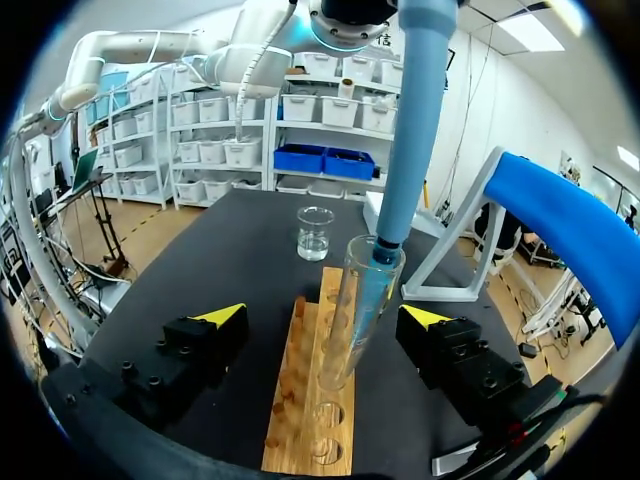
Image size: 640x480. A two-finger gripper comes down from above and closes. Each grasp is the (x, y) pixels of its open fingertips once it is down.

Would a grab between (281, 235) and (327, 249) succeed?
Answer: No

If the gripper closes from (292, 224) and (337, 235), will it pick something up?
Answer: Yes

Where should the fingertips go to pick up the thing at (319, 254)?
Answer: [[291, 227], [337, 231]]

